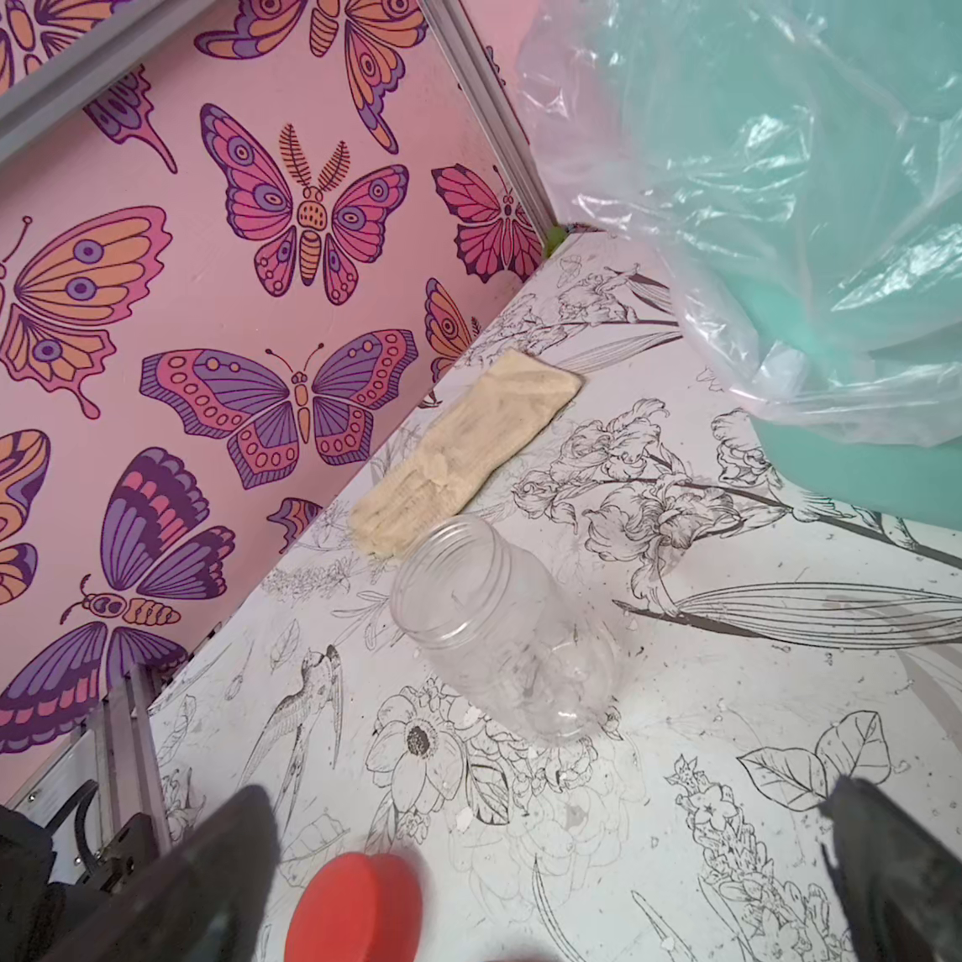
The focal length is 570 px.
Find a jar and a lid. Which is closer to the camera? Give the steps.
Jar: at (511, 642), depth: about 26.2 cm
Lid: at (354, 922), depth: about 29.3 cm
Comparison: 26.2 < 29.3
Closer to the camera: jar
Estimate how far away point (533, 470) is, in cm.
49.2
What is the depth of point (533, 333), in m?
0.64
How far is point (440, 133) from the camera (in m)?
0.69
